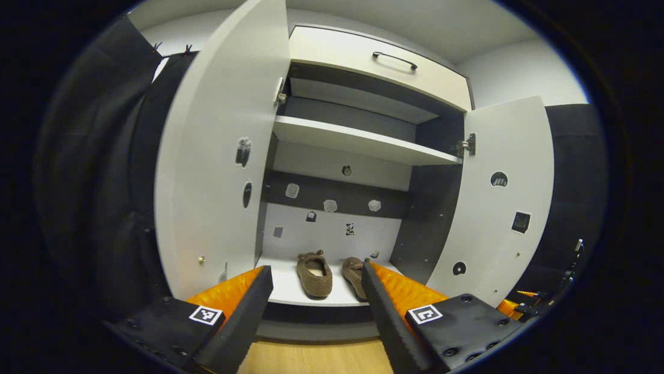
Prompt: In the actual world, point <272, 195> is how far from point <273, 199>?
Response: ~0.017 m.

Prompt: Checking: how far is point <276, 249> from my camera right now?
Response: ~0.637 m.

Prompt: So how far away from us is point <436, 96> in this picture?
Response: ~0.385 m.

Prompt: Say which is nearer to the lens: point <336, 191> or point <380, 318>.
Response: Point <380, 318>.

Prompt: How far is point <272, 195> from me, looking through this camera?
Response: ~0.628 m.

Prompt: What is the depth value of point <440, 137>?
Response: ~0.534 m.

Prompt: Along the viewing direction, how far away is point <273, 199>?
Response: ~0.629 m.

